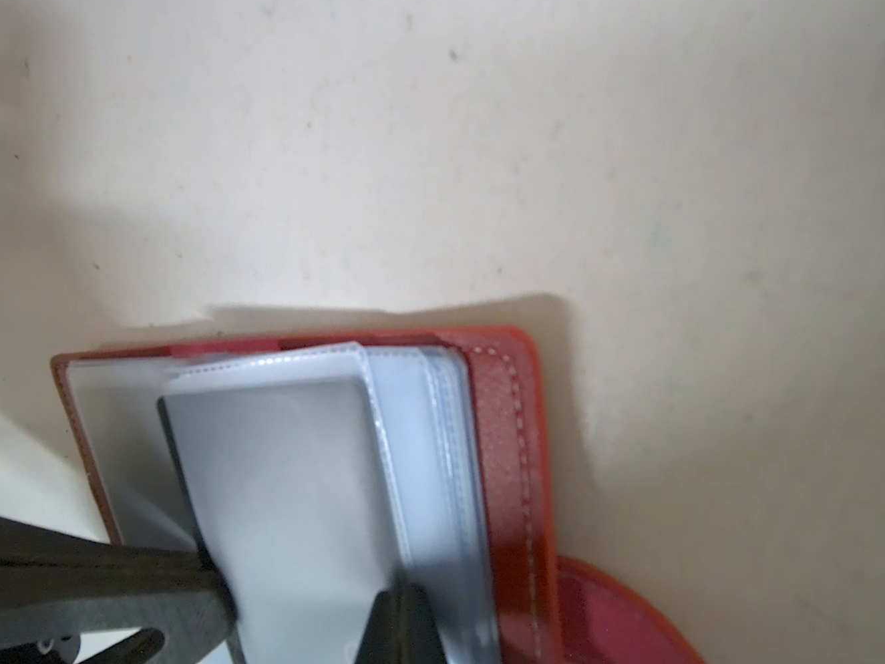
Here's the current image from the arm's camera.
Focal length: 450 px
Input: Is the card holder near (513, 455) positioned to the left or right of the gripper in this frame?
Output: right
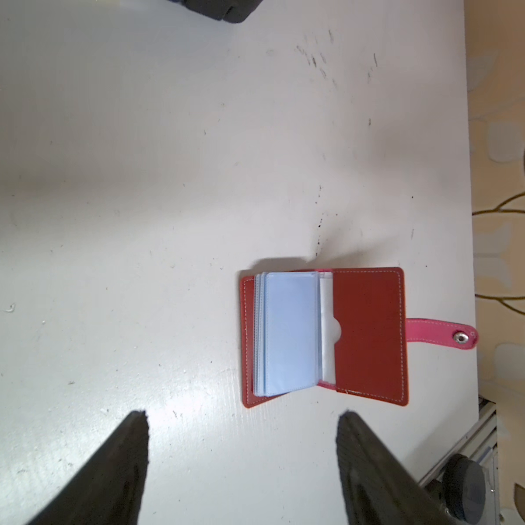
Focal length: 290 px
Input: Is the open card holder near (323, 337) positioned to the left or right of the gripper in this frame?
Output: right
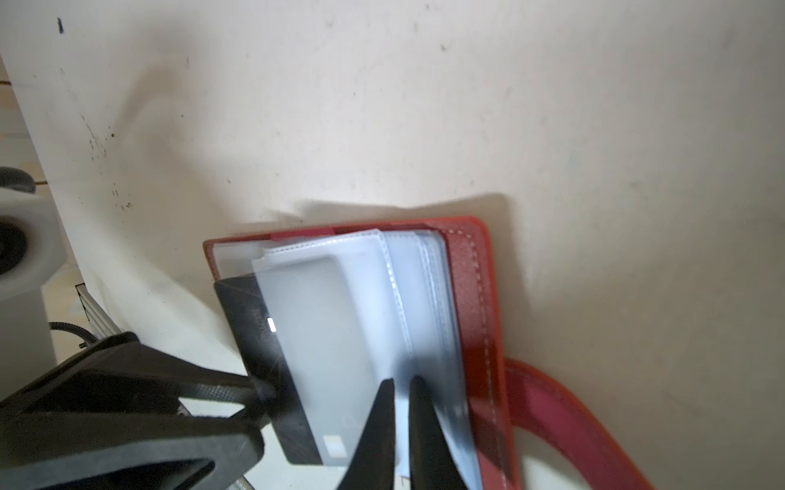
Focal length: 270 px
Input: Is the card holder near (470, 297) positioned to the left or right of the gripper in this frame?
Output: right
